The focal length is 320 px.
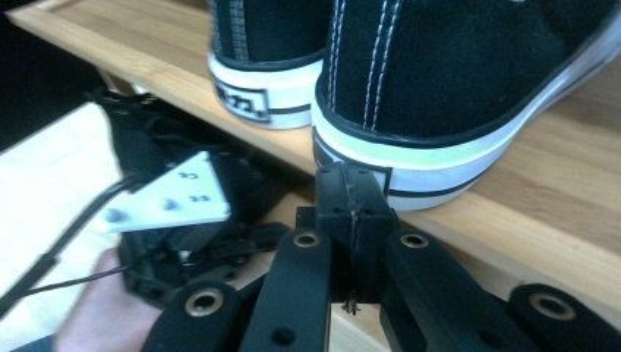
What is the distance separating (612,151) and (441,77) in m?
0.101

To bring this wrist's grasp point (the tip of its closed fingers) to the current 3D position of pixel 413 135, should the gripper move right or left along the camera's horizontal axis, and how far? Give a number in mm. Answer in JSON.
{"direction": "right", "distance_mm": 26}

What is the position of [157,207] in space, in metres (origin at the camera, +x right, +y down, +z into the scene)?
(-0.082, 0.017, 0.170)

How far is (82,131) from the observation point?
460 millimetres

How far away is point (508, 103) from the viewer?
0.102 meters

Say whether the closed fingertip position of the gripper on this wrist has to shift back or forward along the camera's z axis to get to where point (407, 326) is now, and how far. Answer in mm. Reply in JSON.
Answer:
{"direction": "back", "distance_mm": 42}

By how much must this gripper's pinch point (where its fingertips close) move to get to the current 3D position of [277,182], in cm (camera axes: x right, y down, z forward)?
(-4.2, 0.1, 21.7)

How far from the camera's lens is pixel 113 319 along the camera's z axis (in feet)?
0.731

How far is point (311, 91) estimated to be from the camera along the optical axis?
13.4cm

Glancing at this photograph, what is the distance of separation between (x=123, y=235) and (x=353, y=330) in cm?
19.3

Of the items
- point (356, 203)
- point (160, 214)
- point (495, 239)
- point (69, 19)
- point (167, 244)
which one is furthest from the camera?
point (69, 19)

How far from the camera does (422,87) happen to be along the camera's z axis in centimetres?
9.7

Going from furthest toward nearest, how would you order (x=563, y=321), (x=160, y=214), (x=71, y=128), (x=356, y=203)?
(x=71, y=128) > (x=160, y=214) > (x=356, y=203) > (x=563, y=321)

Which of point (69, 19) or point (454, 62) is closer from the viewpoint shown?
point (454, 62)

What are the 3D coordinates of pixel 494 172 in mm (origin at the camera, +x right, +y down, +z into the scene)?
(77, -1, 132)

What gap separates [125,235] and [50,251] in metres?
0.048

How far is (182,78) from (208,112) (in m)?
0.038

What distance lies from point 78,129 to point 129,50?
33.6 cm

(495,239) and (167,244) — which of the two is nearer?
(495,239)

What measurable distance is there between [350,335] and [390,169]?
0.722 feet

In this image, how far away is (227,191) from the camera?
209 mm

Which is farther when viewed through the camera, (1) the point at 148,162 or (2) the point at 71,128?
(2) the point at 71,128

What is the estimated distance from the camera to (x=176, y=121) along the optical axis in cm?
27.9

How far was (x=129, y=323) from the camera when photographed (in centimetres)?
22.5

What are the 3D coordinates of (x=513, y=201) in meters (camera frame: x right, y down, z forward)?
(0.078, 0.010, 0.122)

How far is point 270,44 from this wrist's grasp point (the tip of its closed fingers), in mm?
62

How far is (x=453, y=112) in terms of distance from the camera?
0.331ft
